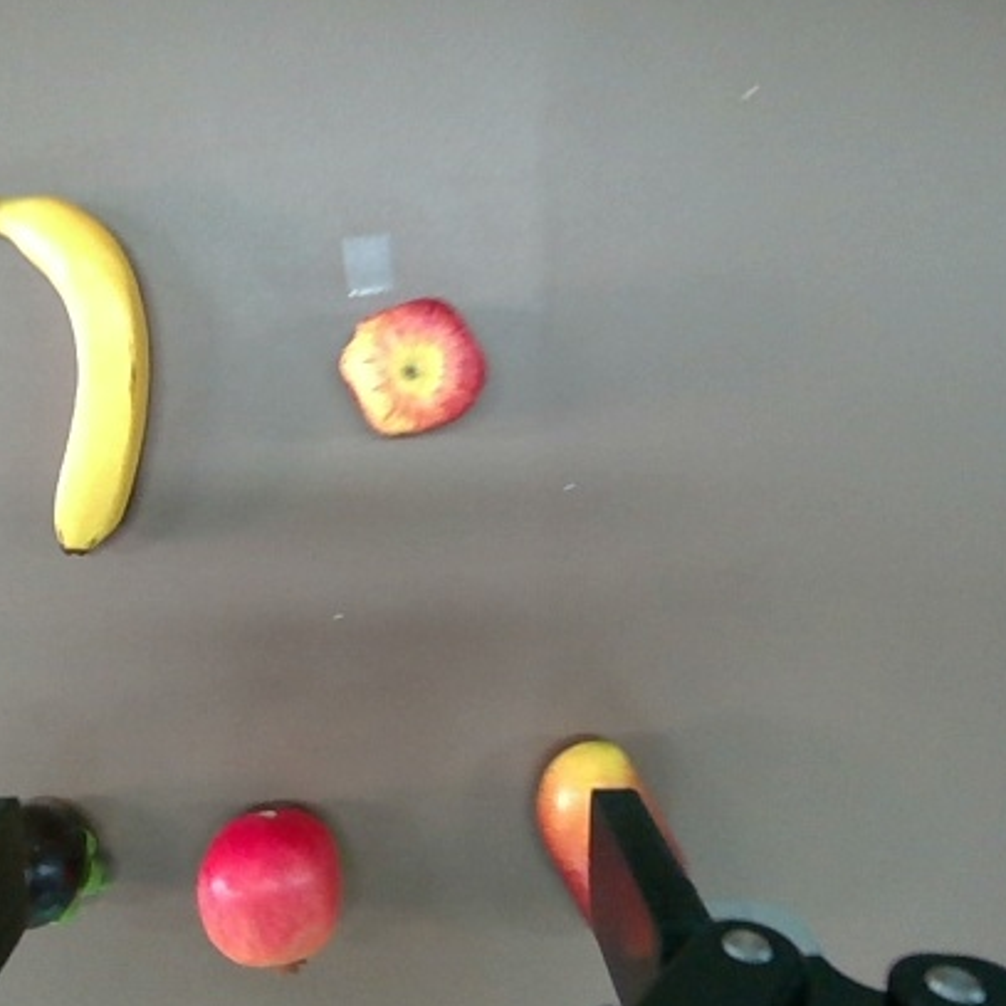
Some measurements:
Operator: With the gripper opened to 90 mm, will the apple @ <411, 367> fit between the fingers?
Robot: yes
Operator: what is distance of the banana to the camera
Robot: 479 mm
